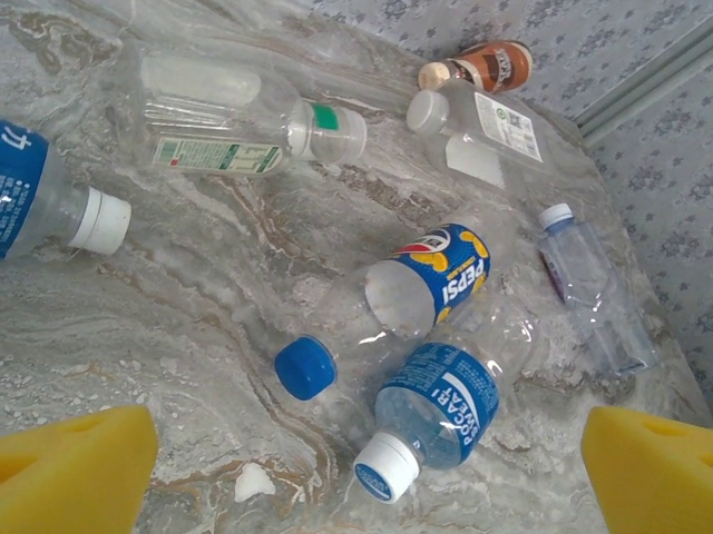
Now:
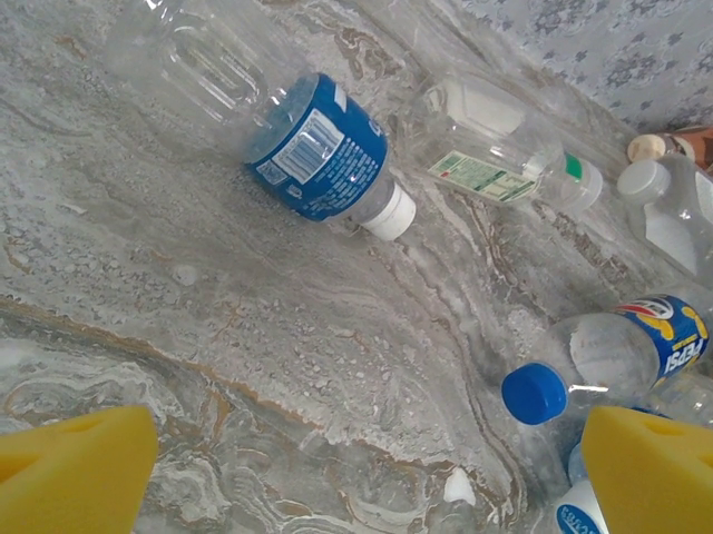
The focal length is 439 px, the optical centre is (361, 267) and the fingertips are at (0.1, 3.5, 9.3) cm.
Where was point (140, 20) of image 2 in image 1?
out of view
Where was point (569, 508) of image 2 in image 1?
[361, 467]
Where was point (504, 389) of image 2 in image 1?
[277, 372]
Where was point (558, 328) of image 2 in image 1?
[332, 292]
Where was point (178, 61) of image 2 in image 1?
out of view
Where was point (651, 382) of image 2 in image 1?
[429, 317]
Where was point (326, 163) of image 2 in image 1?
out of view
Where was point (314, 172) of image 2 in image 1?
out of view
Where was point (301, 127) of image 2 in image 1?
out of view
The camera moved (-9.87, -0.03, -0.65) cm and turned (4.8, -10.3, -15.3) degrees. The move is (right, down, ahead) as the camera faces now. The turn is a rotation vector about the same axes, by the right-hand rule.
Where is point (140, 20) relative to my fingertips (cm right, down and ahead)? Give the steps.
Match in image 1: out of view, so can't triangulate
Depth ≈ 16.3 cm
Right of the camera ≈ -8.3 cm
Down from the camera ≈ -9.3 cm
From the fingertips = (right, down, depth) − fingertips = (-8.3, -9.3, 16.3) − (0.1, 3.5, 9.3) = (-8.4, -12.8, 7.0) cm
Would closing now pinch that exact spot? no
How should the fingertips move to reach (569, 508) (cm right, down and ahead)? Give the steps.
Match in image 1: (361, 467)
Lens distortion: small
With the camera's turn undone = (361, 467) rotated by (-4.8, 10.3, 15.3) degrees = (381, 517)
Shift in x = 381 − 569 = -188 px
Pixels from centre = 381 − 361 = 20 px
Depth = (focal length × move right − pixels from centre × move ahead) / shift = (439 × (-9.87) − 20 × (-0.65)) / (-188) = (-4332.93 − (-13)) / (-188) = -4319.93 / (-188) = 23.0 cm
Right of the camera ≈ 11.1 cm
Down from the camera ≈ 12.9 cm
From the fingertips = (right, down, depth) − fingertips = (11.1, 12.9, 23.0) − (0.1, 3.5, 9.3) = (11.0, 9.4, 13.7) cm
Would closing now pinch that exact spot? no
